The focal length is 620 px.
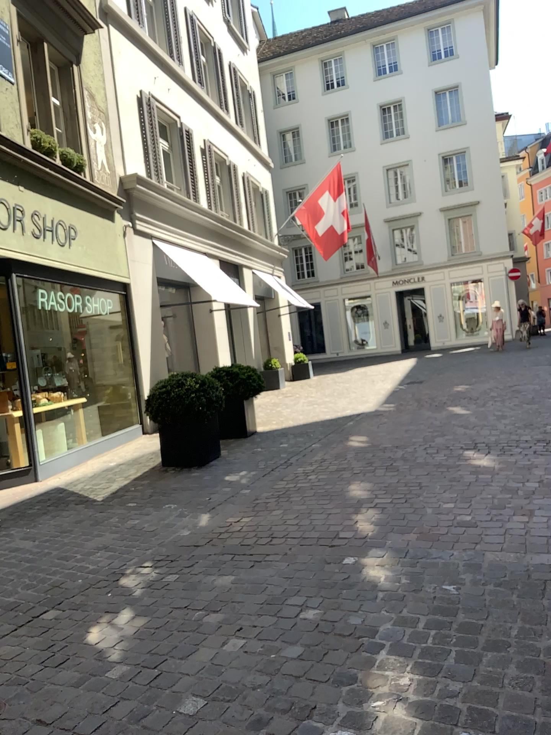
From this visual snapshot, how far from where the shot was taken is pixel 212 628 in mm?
2754

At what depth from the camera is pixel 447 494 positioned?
14.4 ft

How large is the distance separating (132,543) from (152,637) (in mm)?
1494

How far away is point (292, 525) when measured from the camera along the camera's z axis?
13.6 feet

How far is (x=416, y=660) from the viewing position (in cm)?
229

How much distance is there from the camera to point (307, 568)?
10.9 ft

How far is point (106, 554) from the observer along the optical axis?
4.00 m

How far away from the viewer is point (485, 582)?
2885 millimetres

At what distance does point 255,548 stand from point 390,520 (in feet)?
2.95

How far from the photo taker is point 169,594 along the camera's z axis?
3227mm

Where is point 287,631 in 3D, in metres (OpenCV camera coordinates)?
(0.04, 1.14, 2.63)

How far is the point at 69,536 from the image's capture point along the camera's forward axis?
441 centimetres

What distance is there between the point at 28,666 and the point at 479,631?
1.91 metres

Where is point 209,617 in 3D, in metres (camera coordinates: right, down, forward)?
(-0.31, 1.18, 2.88)

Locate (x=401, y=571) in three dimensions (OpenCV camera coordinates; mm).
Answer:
(635, 1045, 3123)
